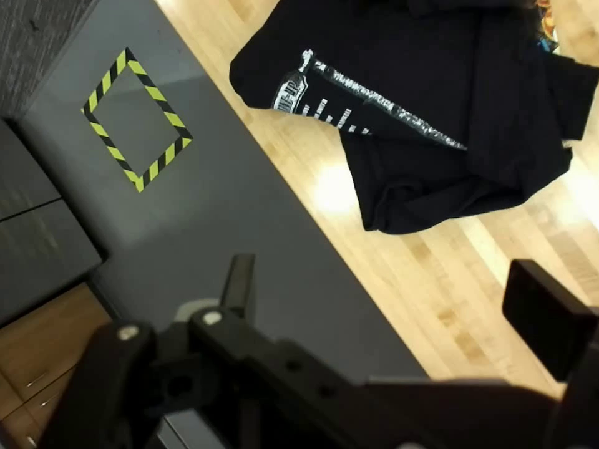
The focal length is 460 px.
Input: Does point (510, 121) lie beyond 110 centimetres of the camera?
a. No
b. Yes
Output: a. No
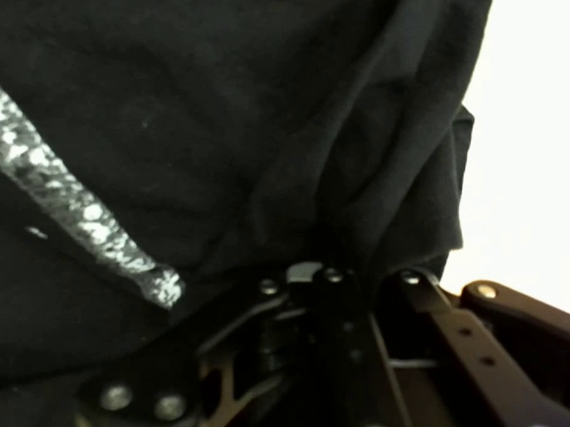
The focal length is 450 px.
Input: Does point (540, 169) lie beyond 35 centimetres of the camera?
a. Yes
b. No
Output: b. No
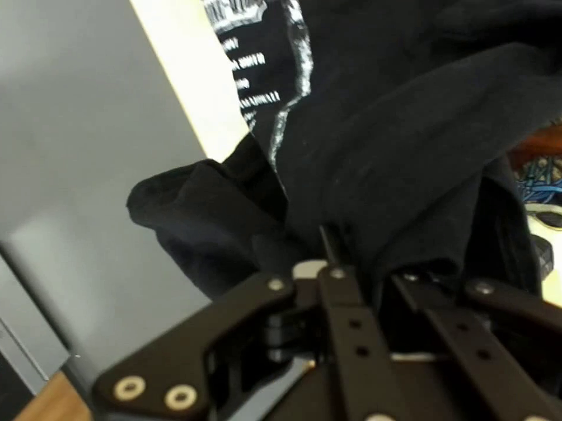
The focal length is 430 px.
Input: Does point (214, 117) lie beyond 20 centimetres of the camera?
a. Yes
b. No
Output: a. Yes
